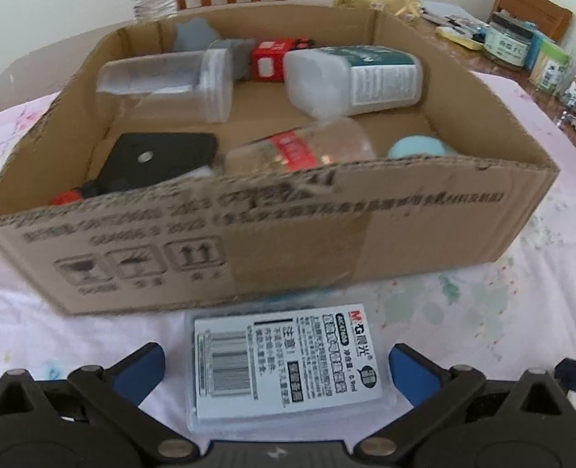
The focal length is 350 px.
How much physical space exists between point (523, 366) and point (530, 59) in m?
0.50

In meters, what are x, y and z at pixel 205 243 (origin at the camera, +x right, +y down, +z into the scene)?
(-0.030, 0.003, 0.121)

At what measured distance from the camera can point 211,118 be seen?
8.45 inches

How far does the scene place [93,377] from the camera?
8.3 centimetres

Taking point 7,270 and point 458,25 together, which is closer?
point 7,270

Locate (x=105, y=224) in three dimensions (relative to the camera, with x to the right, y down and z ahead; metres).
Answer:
(-0.060, -0.004, 0.103)

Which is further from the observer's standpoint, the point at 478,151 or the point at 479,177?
the point at 478,151

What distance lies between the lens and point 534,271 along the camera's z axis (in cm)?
17.8

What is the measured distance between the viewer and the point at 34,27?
2.750ft

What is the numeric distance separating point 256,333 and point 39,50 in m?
0.68

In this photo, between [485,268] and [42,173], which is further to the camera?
[485,268]

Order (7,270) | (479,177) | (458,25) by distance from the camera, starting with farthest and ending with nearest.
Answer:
(458,25)
(7,270)
(479,177)

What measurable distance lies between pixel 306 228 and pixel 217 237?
32mm

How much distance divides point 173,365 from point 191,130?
0.15m

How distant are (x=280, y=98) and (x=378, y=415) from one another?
0.22 metres

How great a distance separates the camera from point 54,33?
0.89 metres

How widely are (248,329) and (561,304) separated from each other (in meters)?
0.19

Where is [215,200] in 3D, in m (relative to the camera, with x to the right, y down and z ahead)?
(-0.022, -0.010, 0.106)

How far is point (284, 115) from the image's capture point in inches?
9.21

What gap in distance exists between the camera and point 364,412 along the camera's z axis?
130 mm

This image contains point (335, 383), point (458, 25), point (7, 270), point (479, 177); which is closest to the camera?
point (479, 177)

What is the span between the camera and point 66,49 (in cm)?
42.4

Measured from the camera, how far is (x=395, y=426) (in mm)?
63
